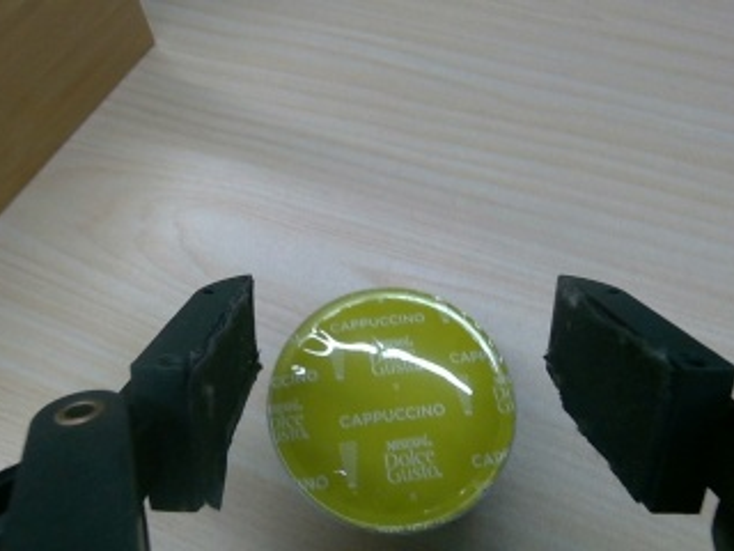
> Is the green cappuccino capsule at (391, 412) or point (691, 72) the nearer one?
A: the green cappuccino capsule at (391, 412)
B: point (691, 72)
A
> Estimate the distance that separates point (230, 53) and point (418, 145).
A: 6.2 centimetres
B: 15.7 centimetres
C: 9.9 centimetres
C
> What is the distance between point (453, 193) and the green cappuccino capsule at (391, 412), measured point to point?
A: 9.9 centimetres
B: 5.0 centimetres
A
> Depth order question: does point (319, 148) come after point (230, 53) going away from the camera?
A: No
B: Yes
A
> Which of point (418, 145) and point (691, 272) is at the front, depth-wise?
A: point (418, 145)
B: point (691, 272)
B
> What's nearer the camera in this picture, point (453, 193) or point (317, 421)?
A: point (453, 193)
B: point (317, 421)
B
